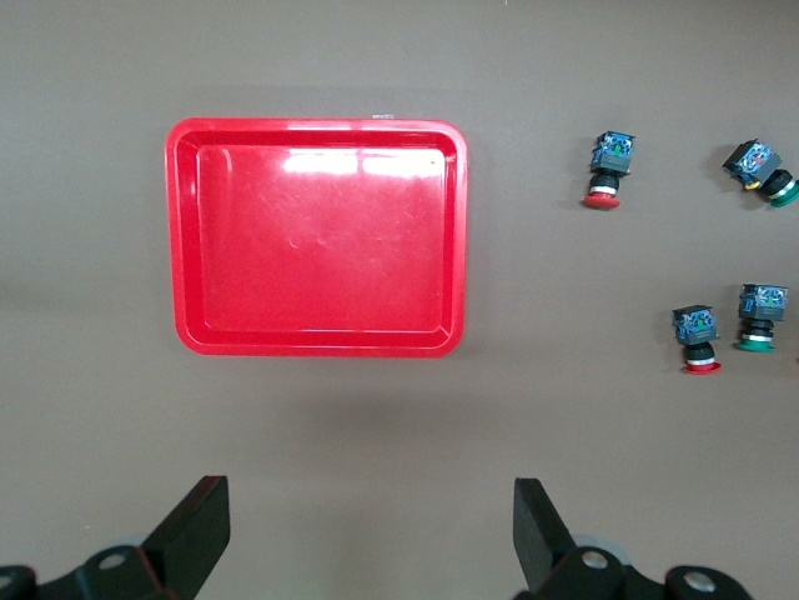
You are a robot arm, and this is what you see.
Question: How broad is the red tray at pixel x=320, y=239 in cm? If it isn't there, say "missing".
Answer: 32.9 cm.

